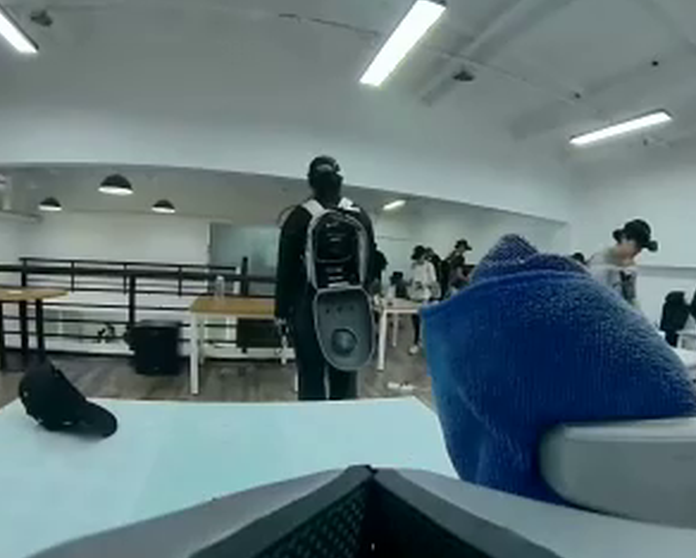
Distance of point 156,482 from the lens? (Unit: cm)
Roughly 53.5 cm
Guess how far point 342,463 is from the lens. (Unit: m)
Roughly 0.662 m
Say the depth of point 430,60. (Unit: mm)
Roughly 3537 mm
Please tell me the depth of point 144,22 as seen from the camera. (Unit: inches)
Roughly 114.8 in
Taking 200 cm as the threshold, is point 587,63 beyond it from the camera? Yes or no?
Yes
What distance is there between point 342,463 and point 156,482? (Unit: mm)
Roughly 347 mm
